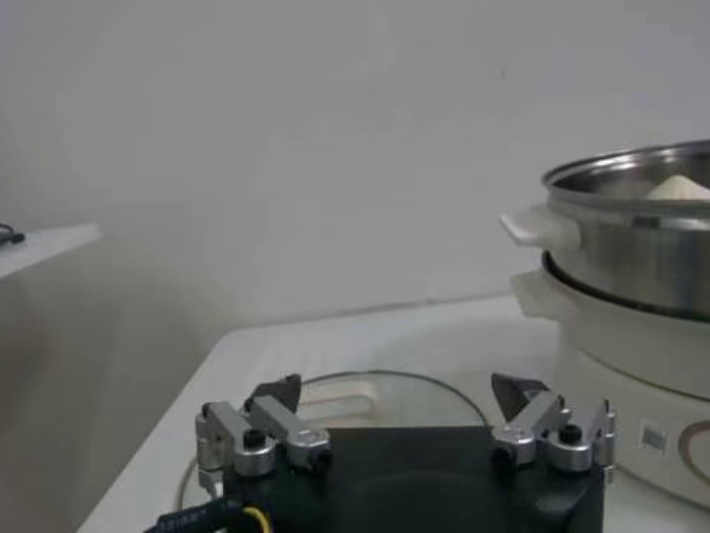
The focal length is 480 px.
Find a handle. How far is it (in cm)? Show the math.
Pixel: (536, 228)
Edges: (503, 227), (577, 227)
Size in pixels = 577 − 503 = 74 px
Real size ≈ 5.7 cm
Depth = focal length × real size ÷ size in pixels = 480 × 5.7 ÷ 74 = 37.0 cm
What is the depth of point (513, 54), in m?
0.648
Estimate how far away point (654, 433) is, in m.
0.324
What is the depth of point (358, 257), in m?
0.737
